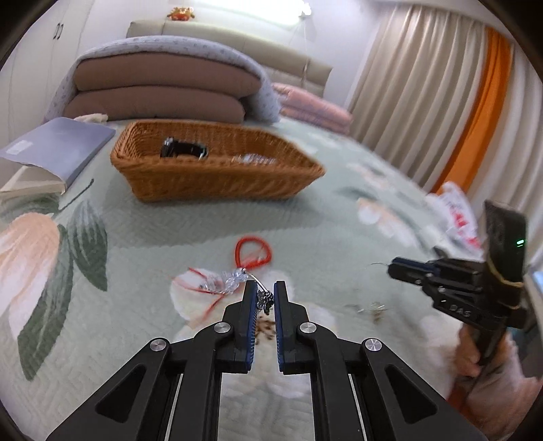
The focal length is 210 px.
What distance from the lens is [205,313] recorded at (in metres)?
0.149

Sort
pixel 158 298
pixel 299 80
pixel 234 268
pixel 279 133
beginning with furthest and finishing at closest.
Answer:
pixel 299 80, pixel 279 133, pixel 234 268, pixel 158 298

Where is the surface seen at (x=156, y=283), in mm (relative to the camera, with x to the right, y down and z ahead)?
(-91, 42, 152)

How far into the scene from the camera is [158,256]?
173 mm

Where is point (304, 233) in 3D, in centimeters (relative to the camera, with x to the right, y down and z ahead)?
(4.8, 0.2, 26.8)

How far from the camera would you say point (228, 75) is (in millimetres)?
527

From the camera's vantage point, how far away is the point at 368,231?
1.082 feet

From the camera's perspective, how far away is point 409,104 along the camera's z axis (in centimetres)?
133.0

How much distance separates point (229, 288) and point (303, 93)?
141.0 cm

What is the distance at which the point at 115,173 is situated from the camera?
0.805 ft

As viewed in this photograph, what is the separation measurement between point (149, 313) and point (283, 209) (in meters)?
0.220

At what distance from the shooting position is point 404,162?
1516 millimetres

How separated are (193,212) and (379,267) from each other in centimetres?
25.4

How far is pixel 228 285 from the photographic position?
0.575 feet

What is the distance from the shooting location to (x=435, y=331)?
0.194 m

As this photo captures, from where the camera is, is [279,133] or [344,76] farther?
[344,76]

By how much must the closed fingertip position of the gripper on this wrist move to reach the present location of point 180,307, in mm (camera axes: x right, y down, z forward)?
(-67, 23, 14)

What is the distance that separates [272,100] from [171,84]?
1.248 ft

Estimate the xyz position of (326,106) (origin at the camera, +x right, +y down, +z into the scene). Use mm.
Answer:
(416, -889, 1247)

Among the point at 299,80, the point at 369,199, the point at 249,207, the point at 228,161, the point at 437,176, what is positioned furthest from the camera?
the point at 299,80

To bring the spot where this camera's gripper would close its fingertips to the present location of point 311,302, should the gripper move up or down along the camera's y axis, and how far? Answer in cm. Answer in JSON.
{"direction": "down", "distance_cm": 3.2}

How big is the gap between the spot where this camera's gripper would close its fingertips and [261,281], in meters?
0.061

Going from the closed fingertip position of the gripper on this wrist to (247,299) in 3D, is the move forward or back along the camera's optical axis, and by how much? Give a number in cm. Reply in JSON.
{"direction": "back", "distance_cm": 3.2}

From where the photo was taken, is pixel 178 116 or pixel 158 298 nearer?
pixel 158 298

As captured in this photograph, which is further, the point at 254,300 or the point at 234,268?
the point at 234,268

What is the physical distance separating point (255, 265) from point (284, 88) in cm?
140.8
